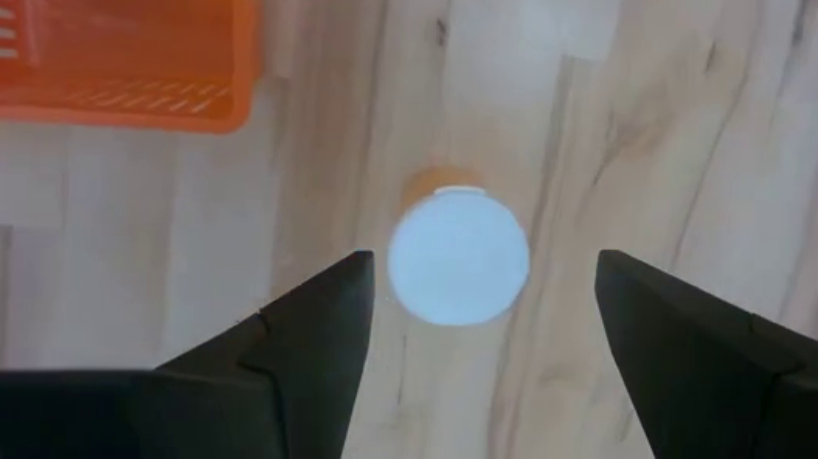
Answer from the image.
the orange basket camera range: 201 millimeters
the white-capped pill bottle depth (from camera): 158 millimeters
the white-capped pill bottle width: 44 millimeters
